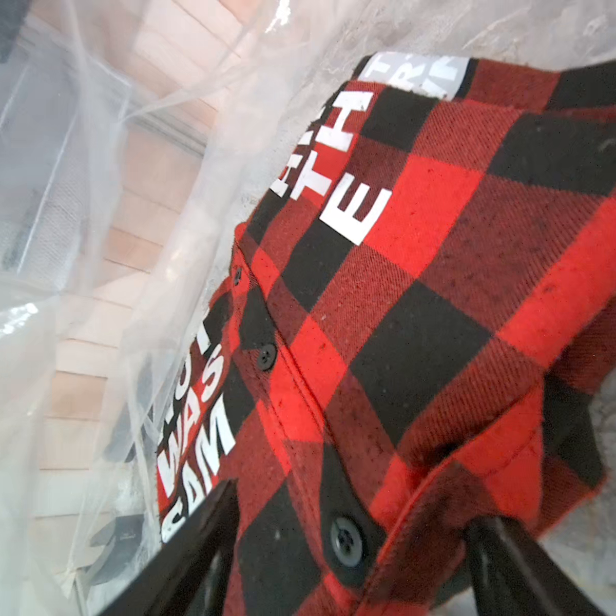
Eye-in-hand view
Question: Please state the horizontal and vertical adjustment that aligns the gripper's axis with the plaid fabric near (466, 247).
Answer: right: 3.3 centimeters and up: 5.6 centimeters

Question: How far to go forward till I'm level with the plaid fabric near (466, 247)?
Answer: 3.6 centimeters

